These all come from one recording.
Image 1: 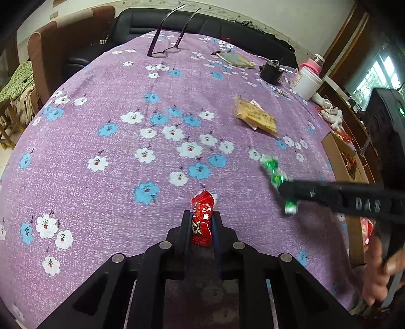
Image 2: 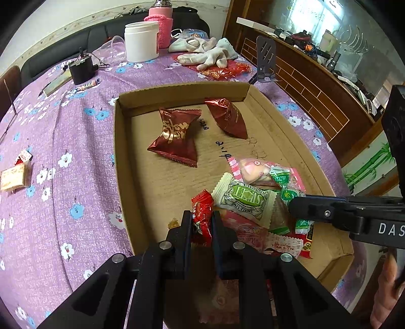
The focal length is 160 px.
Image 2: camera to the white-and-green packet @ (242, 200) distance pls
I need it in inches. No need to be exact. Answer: 5in.
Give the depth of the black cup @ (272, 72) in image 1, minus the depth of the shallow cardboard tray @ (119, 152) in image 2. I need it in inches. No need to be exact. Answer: 8in.
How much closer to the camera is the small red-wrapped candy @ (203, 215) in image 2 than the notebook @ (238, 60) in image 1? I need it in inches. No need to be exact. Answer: 10in.
